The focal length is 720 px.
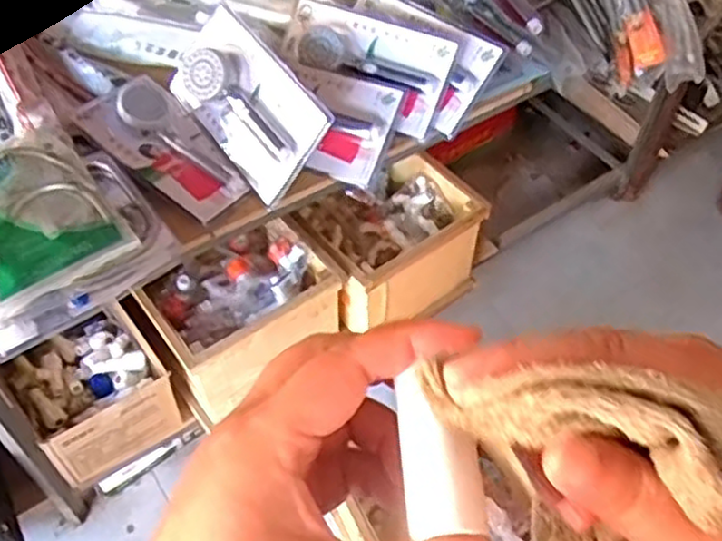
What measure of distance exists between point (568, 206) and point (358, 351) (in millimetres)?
1675

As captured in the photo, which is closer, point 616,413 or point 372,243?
point 616,413

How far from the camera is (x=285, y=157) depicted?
3.363 feet

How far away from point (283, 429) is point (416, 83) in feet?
3.31

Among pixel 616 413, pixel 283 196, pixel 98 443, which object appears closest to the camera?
pixel 616 413

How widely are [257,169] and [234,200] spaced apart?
5.7 centimetres

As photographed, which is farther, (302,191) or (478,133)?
(478,133)

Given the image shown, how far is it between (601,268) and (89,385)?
1244 millimetres

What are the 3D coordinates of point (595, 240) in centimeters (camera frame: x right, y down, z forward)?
(59.7, -7.5, 183.0)

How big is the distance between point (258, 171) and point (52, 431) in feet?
1.96

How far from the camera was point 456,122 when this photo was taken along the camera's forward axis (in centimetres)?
117.0

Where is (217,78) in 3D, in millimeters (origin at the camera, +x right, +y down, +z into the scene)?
(-213, -285, 1066)

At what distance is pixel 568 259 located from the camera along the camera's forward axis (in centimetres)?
177.5

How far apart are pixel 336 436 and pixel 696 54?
1.31 metres

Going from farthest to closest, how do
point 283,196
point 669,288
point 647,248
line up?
point 647,248 > point 669,288 > point 283,196

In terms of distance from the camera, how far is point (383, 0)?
1.25 m

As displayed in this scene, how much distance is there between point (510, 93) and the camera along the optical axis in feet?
4.15

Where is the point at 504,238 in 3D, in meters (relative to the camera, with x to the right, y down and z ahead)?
(0.339, -0.076, 1.692)

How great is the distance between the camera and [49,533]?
4.358ft

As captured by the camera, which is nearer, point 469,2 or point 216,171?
point 216,171

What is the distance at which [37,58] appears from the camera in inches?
48.97

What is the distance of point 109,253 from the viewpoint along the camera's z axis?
85.4 cm

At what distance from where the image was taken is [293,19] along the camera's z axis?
1241 mm
